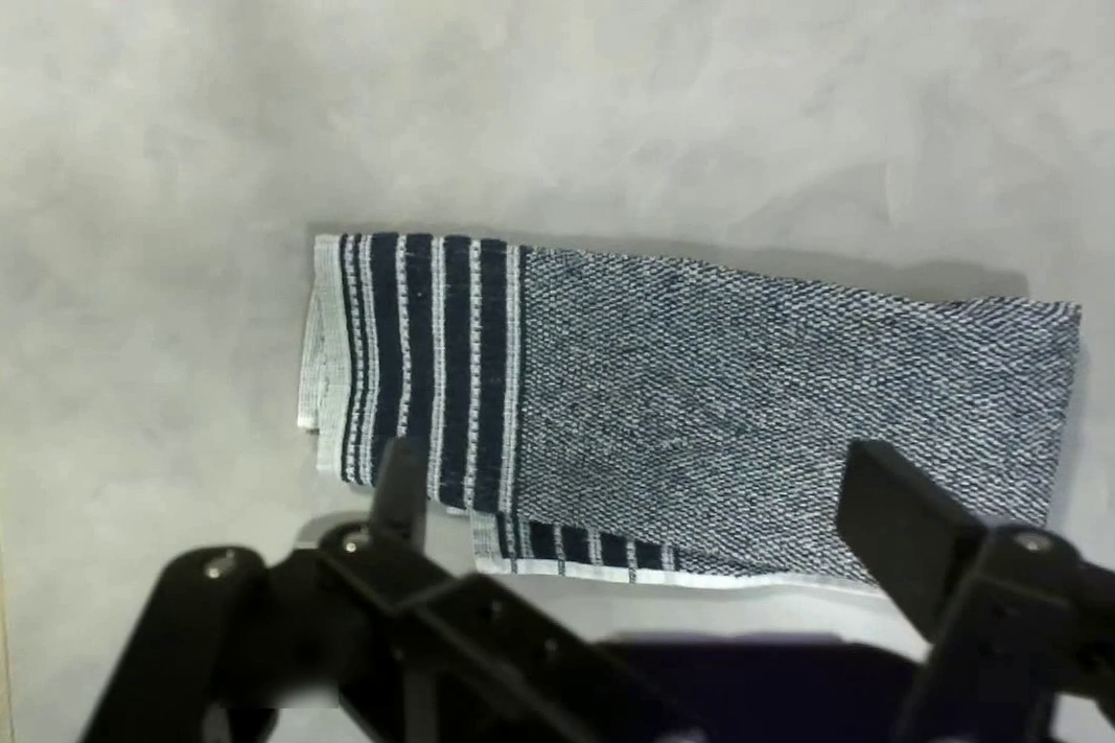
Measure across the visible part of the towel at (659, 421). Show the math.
Actual span: about 40.3 cm
Endpoints: (300, 385), (1059, 462)
Span in pixels = sqrt((1059 - 300)^2 + (462 - 385)^2) = 763 px
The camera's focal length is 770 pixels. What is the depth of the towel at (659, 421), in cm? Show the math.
Distance from the camera = focal length * actual span / span in pixels = 770 * 40.3 / 763 = 40.7 cm
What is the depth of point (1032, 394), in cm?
38.3
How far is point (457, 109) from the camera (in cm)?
41.1
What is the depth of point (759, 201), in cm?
39.7
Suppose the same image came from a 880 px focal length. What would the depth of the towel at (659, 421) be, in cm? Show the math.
Distance from the camera = focal length * actual span / span in pixels = 880 * 40.3 / 763 = 46.5 cm
